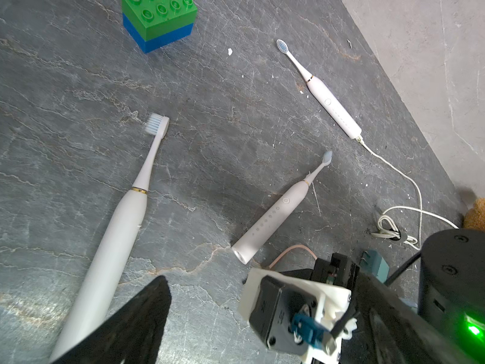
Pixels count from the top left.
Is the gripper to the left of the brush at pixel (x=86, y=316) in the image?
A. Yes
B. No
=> B
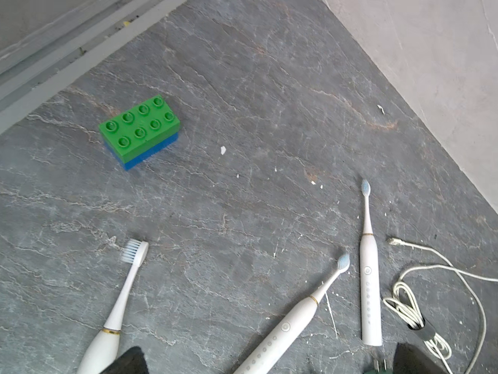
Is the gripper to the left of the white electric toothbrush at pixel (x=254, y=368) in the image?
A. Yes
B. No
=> B
